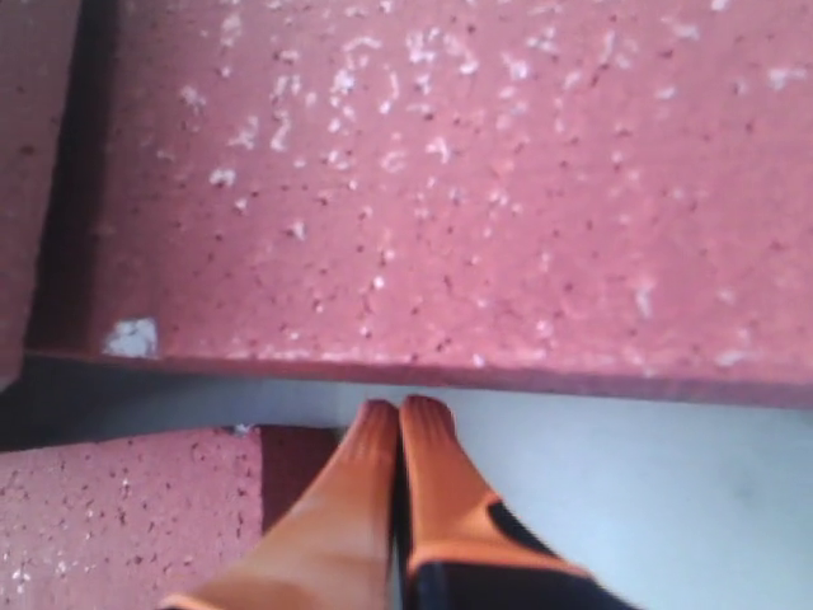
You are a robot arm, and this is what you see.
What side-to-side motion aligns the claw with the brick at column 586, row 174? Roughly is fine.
Right: 3 centimetres.
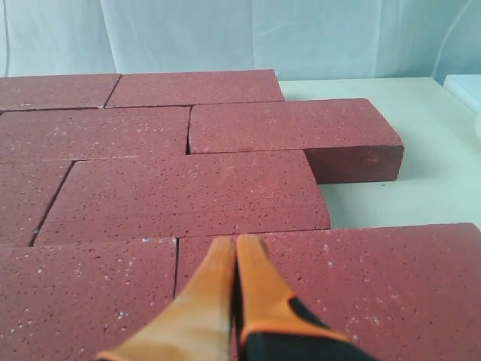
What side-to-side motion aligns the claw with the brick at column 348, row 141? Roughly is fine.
Right: 12 centimetres.
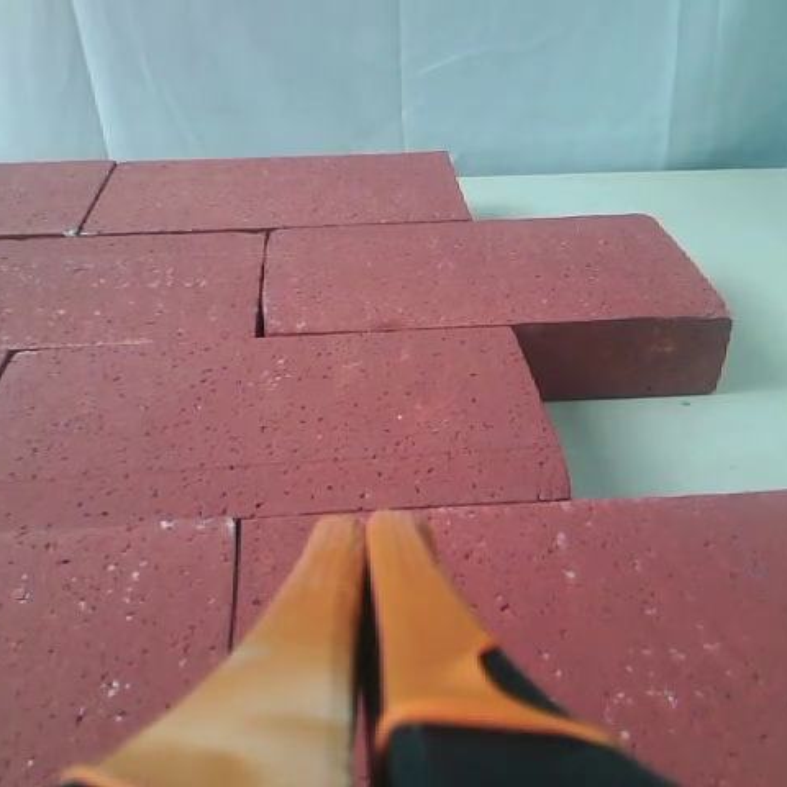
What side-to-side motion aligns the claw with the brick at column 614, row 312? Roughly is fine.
Right: 12 centimetres.
